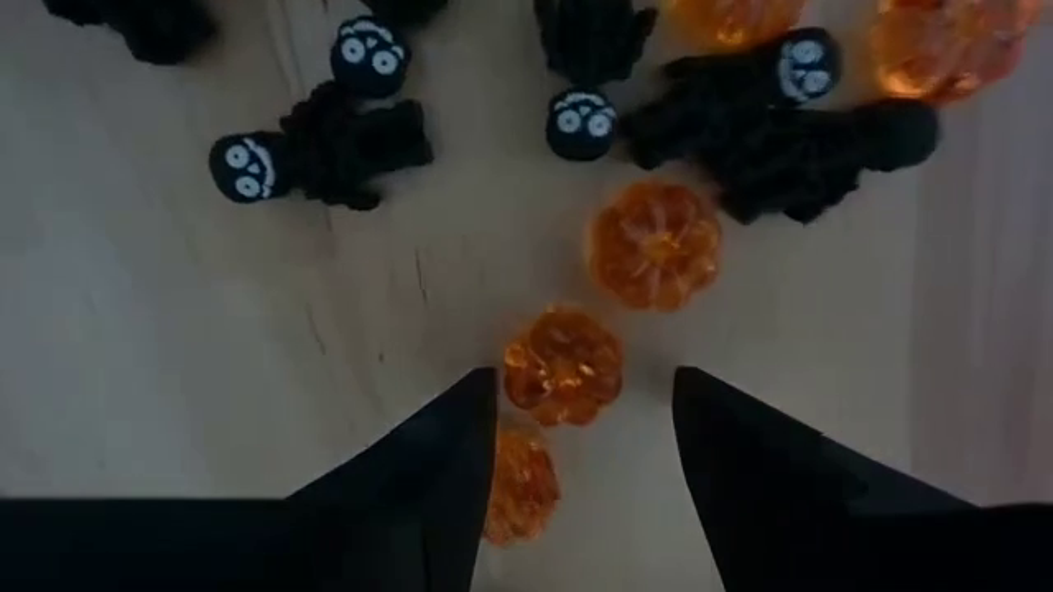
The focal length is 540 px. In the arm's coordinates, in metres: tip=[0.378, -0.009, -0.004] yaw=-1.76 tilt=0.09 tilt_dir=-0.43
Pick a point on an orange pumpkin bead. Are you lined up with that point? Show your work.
Orange pumpkin bead: at (729, 25)
Going straight down, the gripper lands at: (585, 390)
Offset right in the picture ≈ 0.020 m
Offset up in the picture ≈ 0.066 m
Picture right, in the arm's axes = (cos(yaw), sin(yaw)) = (cos(-1.76), sin(-1.76)) = (-0.188, -0.982)
Picture up, in the arm's axes = (-sin(yaw), cos(yaw)) = (0.982, -0.188)
Move = offset right × picture right + offset up × picture up = 0.020 × (-0.188, -0.982) + 0.066 × (0.982, -0.188) = (0.061, -0.032) m
Target = tip + move = (0.378, -0.009) + (0.061, -0.032) = (0.439, -0.041) m
Length of the move = √(0.061² + (-0.032)²) = 0.069 m
Lined up (within 0.02 m)? 0.069 ≥ 0.02, so no
